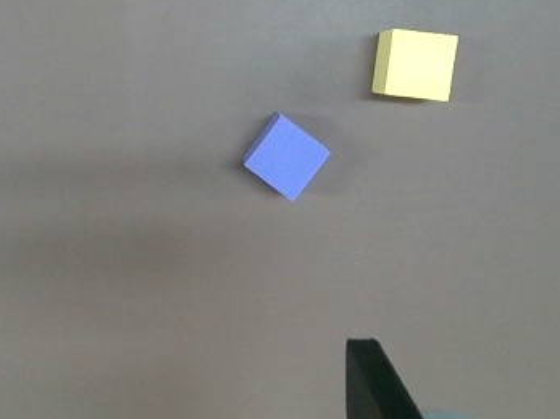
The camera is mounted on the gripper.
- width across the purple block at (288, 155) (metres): 0.064
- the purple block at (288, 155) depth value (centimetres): 59.5
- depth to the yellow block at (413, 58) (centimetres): 57.9
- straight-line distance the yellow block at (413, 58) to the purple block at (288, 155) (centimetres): 14.7
